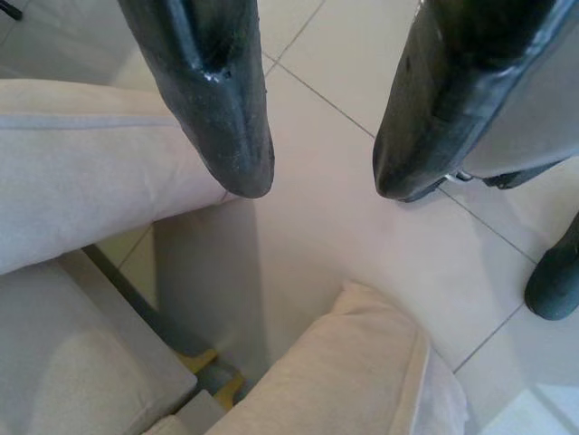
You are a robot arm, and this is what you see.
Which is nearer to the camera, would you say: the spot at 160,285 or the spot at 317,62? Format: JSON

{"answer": "spot at 317,62"}

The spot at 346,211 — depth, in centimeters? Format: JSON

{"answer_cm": 67.4}

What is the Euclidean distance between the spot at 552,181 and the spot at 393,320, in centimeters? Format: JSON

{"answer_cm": 34.5}

